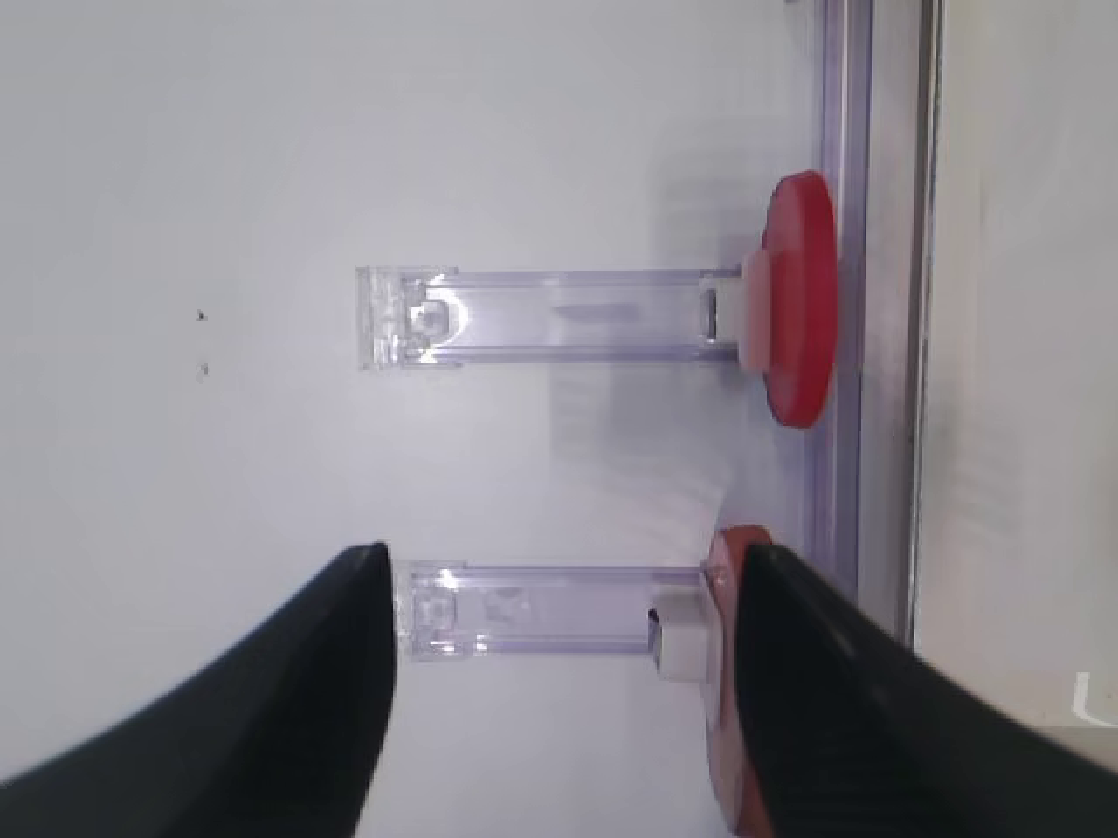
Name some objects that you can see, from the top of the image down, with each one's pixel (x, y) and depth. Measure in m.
- clear plastic tube with red cap: [776, 316]; 0.265 m
- clear plastic strip: [407, 316]; 0.324 m
- clear plastic strip: [449, 611]; 0.335 m

